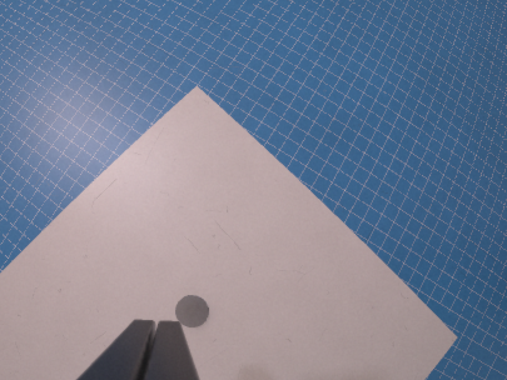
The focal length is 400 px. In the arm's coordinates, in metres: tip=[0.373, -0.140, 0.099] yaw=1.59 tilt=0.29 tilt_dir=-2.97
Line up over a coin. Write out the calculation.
Coin: at (192, 310)
Where the gripper would land: (188, 298)
Error right in the image ≈ 0.002 m
Error up in the image ≈ -0.007 m
Image right, in the arm's axes = (cos(yaw), sin(yaw)) = (cos(1.59), sin(1.59)) = (-0.019, 1.000)
Image up, in the arm's axes = (-sin(yaw), cos(yaw)) = (-1.000, -0.019)
Move = error right × image right + error up × image up = 0.002 × (-0.019, 1.000) + (-0.007) × (-1.000, -0.019) = (0.007, 0.002) m
New position = tip + move = (0.373, -0.140) + (0.007, 0.002) = (0.380, -0.138) m
Distance to move = √(0.007² + 0.002²) = 0.007 m
Lined up before the move (within 0.02 m)? 0.007 < 0.02, so yes
